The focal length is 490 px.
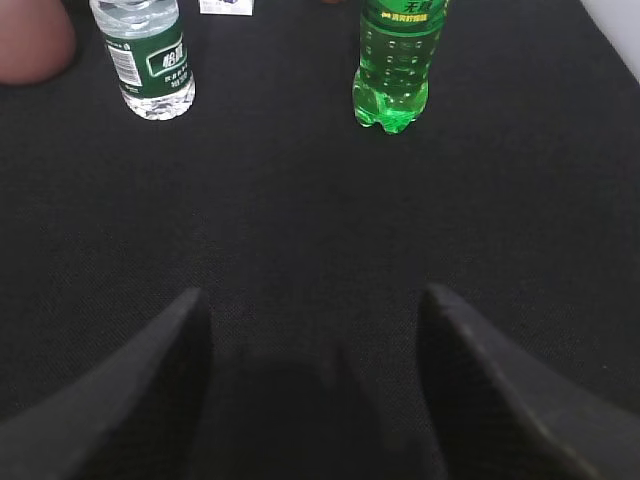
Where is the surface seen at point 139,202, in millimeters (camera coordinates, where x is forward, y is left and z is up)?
(332, 123, 13)

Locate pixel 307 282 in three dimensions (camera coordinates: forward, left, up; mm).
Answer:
(299, 9, -37)

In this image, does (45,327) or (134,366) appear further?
(45,327)

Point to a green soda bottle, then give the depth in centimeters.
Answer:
[396,60], 33.1 centimeters

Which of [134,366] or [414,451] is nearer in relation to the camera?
[134,366]

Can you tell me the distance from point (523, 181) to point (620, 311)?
10.9 centimetres

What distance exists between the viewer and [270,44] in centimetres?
45.4

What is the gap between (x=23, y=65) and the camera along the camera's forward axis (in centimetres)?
37.3

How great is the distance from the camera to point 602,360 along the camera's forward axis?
0.28 meters

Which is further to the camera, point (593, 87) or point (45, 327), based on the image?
point (593, 87)

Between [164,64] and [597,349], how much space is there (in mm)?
329

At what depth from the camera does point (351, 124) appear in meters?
0.39

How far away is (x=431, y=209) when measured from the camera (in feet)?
1.11

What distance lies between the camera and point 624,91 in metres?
0.43

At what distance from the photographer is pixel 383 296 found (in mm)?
296

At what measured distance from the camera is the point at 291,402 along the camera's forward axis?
0.26 m

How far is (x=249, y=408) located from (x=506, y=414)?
200 mm

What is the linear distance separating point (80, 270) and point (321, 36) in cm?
30.1
